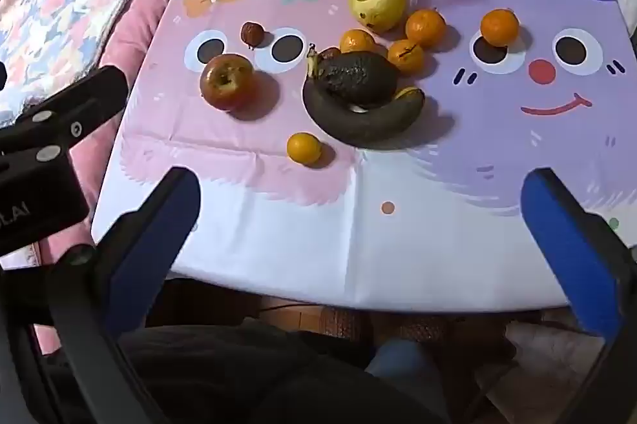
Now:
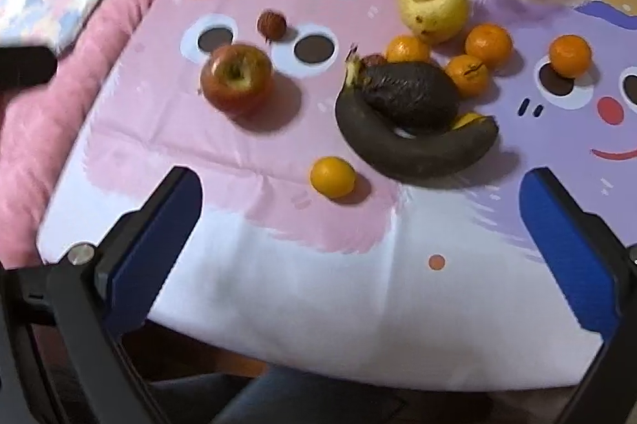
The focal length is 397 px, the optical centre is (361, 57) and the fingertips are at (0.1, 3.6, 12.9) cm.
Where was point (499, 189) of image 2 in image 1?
[437, 146]
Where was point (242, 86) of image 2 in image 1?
[230, 88]
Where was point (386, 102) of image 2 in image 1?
[336, 87]
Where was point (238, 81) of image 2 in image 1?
[227, 85]
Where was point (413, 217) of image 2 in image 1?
[367, 173]
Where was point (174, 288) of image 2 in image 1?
[197, 247]
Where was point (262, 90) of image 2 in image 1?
[247, 89]
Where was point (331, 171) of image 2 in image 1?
[301, 144]
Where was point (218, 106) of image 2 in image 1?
[216, 105]
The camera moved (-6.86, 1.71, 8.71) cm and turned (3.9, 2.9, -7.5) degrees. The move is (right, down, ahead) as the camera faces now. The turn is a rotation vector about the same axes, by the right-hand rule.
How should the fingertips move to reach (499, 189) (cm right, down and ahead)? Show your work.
Same point in image 1: (437, 146)
Lens distortion: too large to triangulate
Depth by eye ≈ 29.6 cm
Right of the camera ≈ 11.2 cm
Down from the camera ≈ 10.7 cm
From the fingertips = (right, down, depth) − fingertips = (11.2, 10.7, 29.6) − (0.1, 3.6, 12.9) = (11.1, 7.1, 16.7) cm
If I closed now, would that point be between the fingertips? no
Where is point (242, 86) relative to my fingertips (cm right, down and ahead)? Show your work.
Same point in image 1: (230, 88)
Lens distortion: too large to triangulate
Depth by eye ≈ 31.5 cm
Right of the camera ≈ -9.7 cm
Down from the camera ≈ 2.3 cm
From the fingertips = (right, down, depth) − fingertips = (-9.7, 2.3, 31.5) − (0.1, 3.6, 12.9) = (-9.8, -1.3, 18.6) cm
If I closed now, would that point be between the fingertips? no
